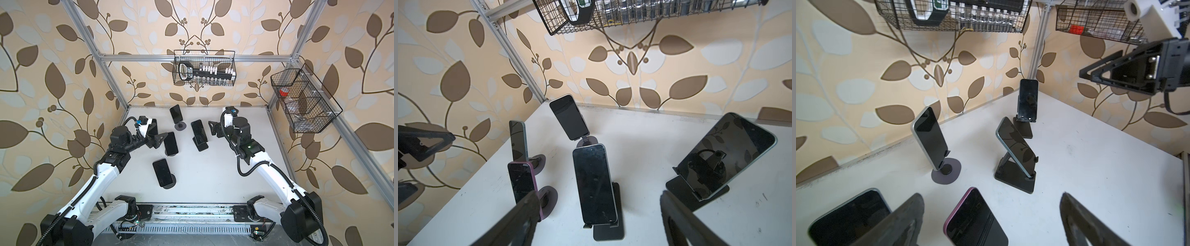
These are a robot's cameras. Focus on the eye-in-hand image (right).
(1) gripper has to go left to reach the purple-edged phone near (973, 217)?
Solution: yes
(2) Where does the purple-edged phone near (973, 217) lie vertically with respect to the gripper's line of approach, according to the wrist camera in inches? Roughly is fine. Write numbers in words.
Solution: five inches down
(3) how far ahead of the gripper tips is the purple-edged phone near (973, 217) along its axis
(Unit: inches) Roughly is fine. Write numbers in words.
Solution: three inches
